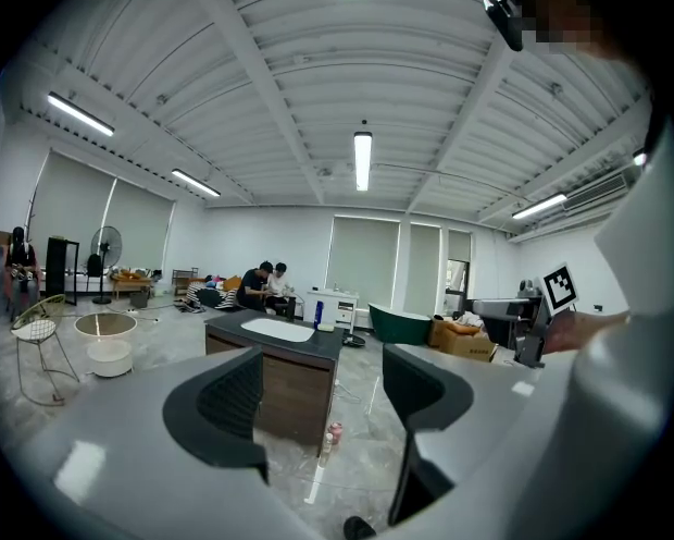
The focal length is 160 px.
real distance the cabinet at x=294, y=389 to point x=276, y=391 = 0.11 metres.
point x=279, y=289 depth beyond the cabinet at x=294, y=389 = 2.32 metres.
camera-nearest of point x=276, y=391 and point x=349, y=272 = Point x=276, y=391.
